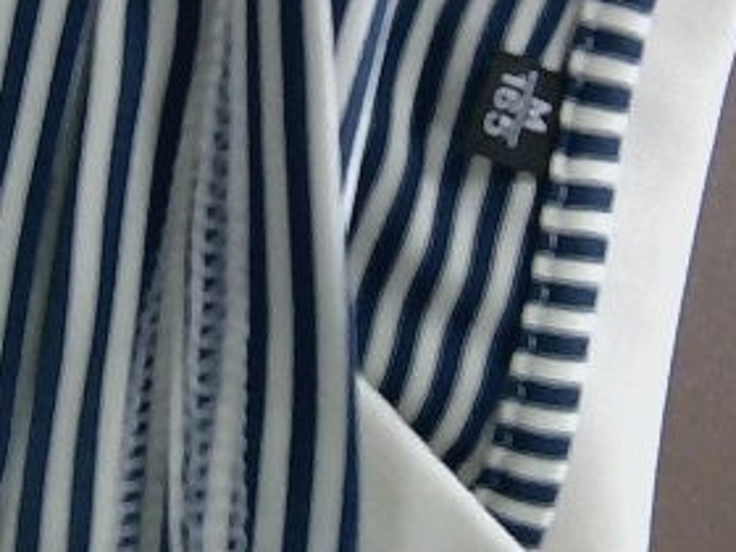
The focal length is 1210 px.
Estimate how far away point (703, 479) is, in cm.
18.4
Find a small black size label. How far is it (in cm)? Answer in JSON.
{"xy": [516, 116], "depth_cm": 15.6}
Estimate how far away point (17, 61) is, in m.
0.138
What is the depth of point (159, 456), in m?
0.144
